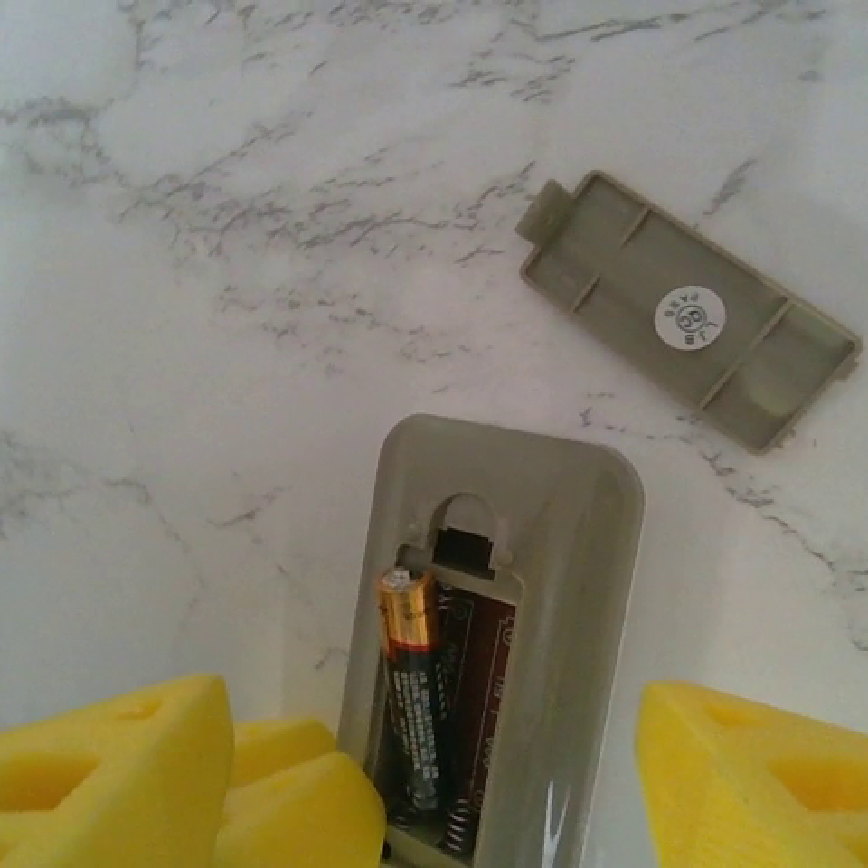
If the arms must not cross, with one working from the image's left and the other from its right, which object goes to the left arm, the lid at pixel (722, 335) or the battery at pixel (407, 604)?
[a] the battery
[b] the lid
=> [a]
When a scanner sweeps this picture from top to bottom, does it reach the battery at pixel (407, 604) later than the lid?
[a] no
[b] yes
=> [b]
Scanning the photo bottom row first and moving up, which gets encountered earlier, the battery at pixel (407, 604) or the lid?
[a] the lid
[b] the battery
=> [b]
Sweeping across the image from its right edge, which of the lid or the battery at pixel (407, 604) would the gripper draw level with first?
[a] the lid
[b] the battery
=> [a]
